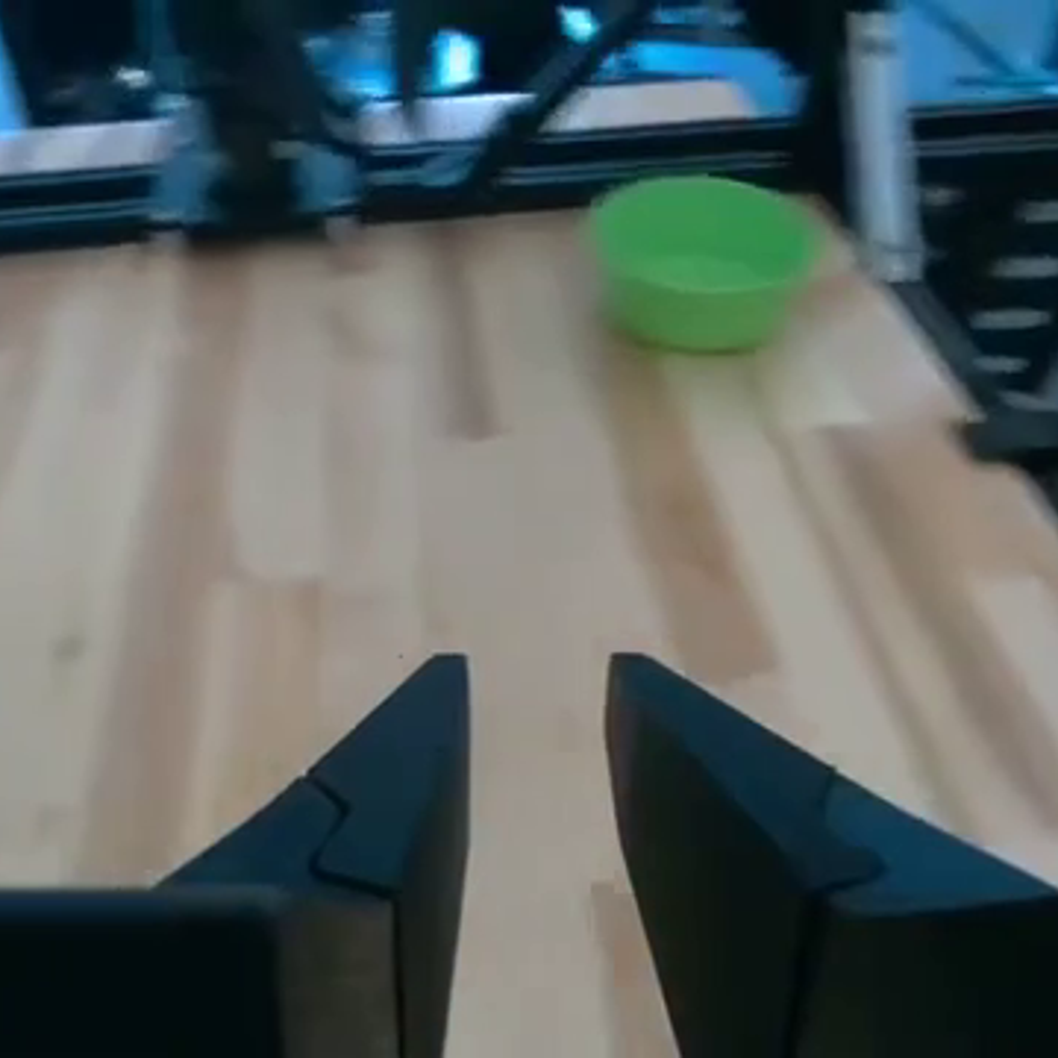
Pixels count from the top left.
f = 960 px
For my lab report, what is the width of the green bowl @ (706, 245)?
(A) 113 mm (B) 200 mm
(A) 113 mm
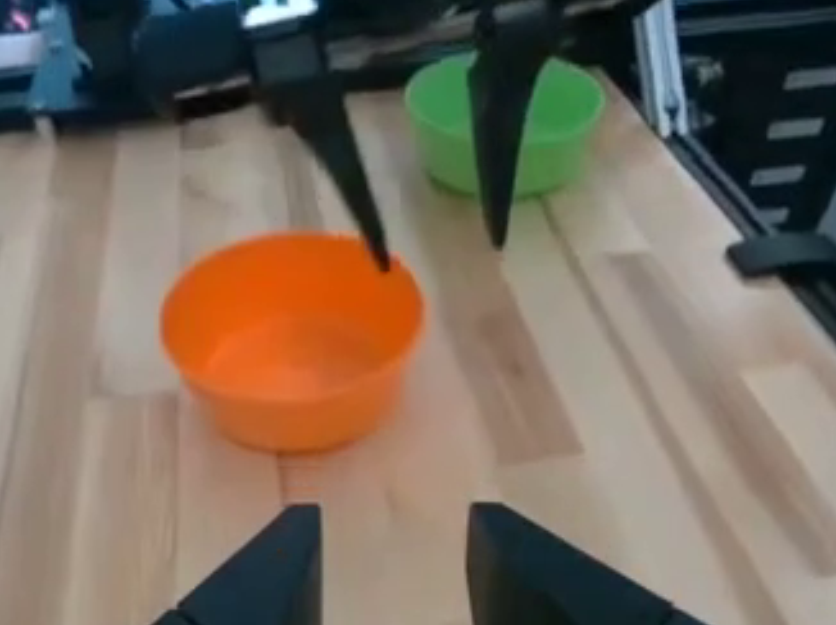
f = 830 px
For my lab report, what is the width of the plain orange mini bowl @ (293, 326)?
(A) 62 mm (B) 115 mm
(B) 115 mm
